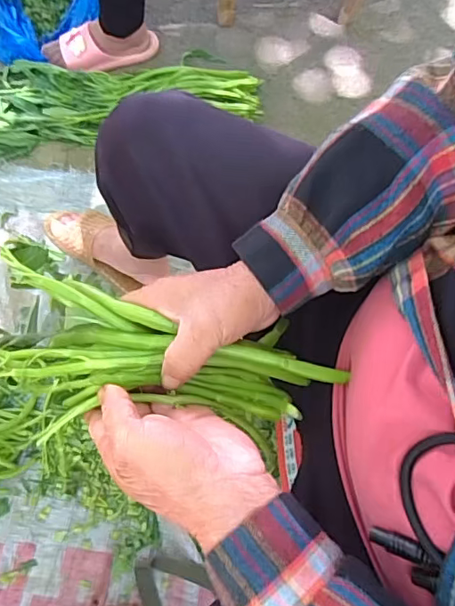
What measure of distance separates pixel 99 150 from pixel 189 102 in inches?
3.66

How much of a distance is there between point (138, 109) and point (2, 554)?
65.3cm

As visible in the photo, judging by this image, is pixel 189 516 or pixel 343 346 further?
pixel 343 346

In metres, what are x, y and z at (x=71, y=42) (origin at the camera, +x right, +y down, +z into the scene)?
(-0.320, -0.531, 0.983)

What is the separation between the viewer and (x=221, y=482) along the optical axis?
26.7 centimetres

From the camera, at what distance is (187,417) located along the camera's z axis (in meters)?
0.33

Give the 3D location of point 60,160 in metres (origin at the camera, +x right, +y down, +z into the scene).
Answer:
(-0.333, -0.282, 0.961)

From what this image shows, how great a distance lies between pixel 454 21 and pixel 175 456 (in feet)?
4.07

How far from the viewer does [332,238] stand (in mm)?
339

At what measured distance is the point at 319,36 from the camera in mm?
1106

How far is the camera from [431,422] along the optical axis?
0.28 m

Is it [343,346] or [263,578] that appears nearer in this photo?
[263,578]

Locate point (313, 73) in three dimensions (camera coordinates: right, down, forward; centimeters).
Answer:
(17.1, -47.8, 106.4)

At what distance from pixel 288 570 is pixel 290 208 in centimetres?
21.8

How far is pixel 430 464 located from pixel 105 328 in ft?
0.71

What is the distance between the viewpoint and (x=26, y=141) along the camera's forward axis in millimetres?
926

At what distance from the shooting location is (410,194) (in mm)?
327

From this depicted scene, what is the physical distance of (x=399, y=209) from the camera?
33.0cm

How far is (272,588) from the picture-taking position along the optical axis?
247 mm

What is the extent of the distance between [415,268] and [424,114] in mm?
95
